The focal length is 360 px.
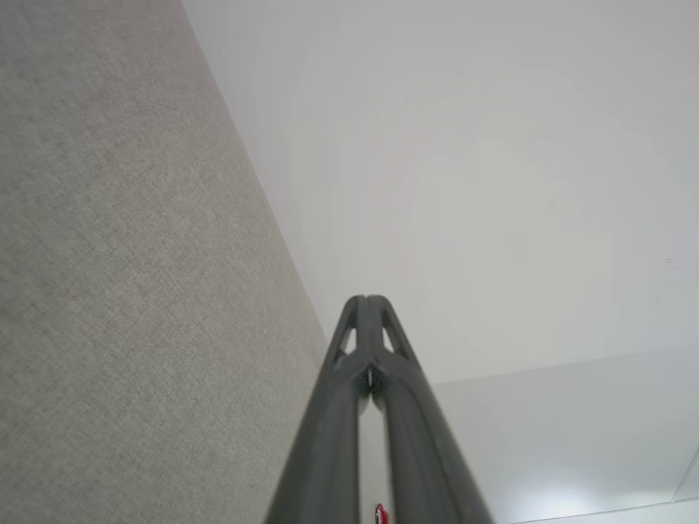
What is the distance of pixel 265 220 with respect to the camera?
0.395 meters

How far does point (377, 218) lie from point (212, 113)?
31.3 centimetres

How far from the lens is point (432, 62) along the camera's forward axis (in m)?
0.448

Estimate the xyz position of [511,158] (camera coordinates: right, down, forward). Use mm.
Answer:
(232, -150, 498)

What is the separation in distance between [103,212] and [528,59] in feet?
1.571

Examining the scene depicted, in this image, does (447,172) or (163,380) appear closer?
(163,380)

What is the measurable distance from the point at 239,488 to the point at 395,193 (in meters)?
0.430

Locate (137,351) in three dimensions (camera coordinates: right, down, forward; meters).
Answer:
(-0.111, 0.047, 0.191)

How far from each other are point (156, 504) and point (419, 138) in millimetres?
483

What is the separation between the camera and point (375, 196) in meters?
0.564

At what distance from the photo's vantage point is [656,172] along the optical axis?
1.492 feet

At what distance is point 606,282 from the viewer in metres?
0.581

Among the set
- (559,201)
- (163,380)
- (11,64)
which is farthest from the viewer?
(559,201)

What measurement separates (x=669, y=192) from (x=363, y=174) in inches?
17.30

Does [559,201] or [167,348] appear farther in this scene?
[559,201]

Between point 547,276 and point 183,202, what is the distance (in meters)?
0.578

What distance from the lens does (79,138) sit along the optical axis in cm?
18.2

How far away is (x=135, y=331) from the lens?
192 millimetres

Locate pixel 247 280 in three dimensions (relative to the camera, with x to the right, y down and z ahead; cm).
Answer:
(-9.0, 1.6, 31.8)

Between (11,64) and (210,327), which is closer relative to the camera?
(11,64)

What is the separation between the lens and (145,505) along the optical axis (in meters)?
0.182

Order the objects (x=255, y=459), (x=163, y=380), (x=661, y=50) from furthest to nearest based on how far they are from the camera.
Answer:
(x=661, y=50)
(x=255, y=459)
(x=163, y=380)

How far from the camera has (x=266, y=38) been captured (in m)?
0.462
